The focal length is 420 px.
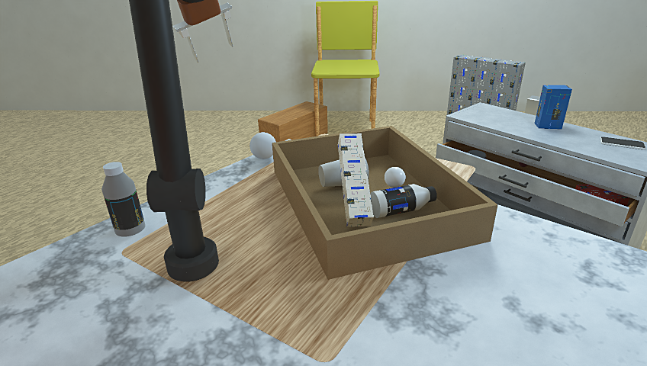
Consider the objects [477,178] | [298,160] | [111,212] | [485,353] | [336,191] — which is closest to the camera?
[485,353]

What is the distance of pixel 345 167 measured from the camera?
0.805 meters

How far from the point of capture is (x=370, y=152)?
104.6cm

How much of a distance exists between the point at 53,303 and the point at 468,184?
70.3 centimetres

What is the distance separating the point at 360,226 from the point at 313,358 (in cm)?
29.9

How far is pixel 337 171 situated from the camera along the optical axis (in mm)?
880

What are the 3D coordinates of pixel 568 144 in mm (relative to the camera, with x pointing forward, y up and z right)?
(1617, 147, 935)

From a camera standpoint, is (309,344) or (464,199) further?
(464,199)

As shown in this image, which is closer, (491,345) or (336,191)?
(491,345)

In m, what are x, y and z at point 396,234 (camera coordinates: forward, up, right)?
(0.666, -0.081, 0.114)

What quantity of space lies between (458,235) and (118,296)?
21.56 inches

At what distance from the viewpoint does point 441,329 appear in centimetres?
57.3

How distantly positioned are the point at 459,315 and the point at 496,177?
1.282 m

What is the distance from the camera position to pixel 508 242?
74.0cm

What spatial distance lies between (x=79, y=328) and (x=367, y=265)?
423 millimetres

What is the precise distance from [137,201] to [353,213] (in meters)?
0.396

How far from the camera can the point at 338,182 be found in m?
0.888

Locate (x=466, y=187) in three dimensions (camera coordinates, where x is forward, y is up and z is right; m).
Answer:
(0.765, -0.009, 0.258)

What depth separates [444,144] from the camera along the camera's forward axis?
1947mm

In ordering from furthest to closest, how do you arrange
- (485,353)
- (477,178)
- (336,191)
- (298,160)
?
(477,178)
(298,160)
(336,191)
(485,353)

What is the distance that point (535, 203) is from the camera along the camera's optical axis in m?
1.725

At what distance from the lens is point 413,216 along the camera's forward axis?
0.814 metres

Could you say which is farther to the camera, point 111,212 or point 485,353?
point 111,212
